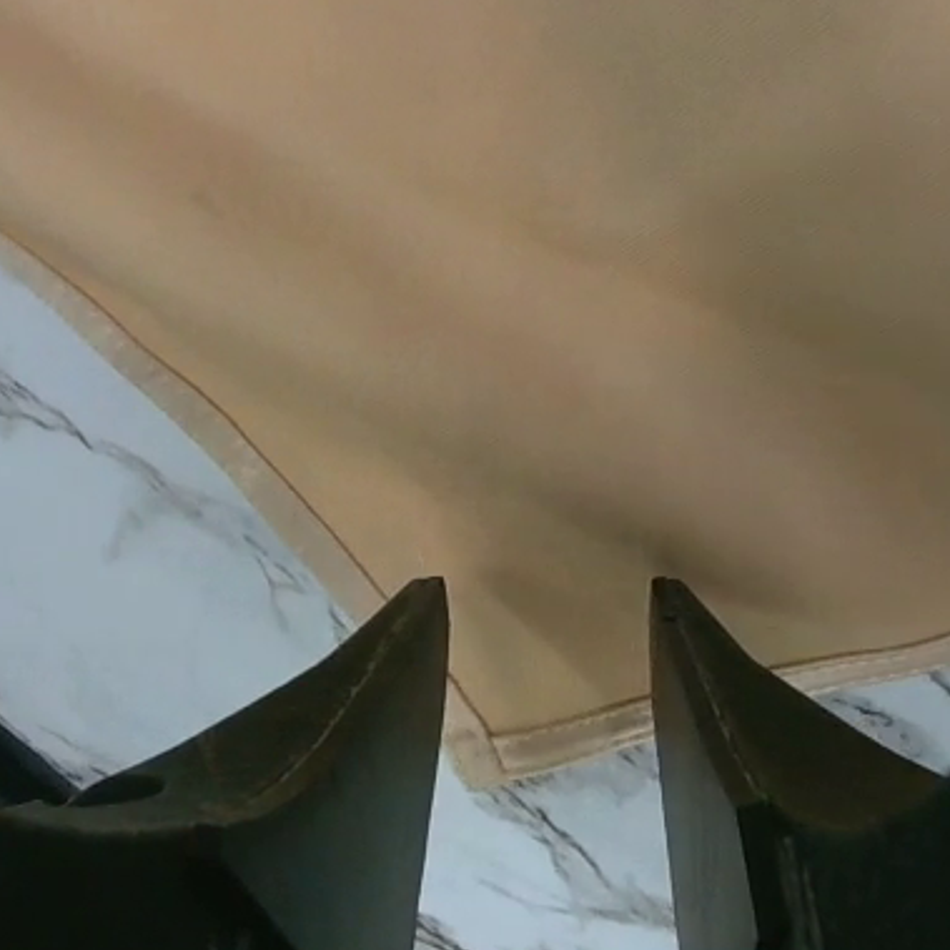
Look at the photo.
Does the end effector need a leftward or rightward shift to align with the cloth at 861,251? Right
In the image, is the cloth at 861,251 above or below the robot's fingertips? Above
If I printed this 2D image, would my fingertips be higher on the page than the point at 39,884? Yes
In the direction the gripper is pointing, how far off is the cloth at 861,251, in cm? Approximately 2.0 centimeters
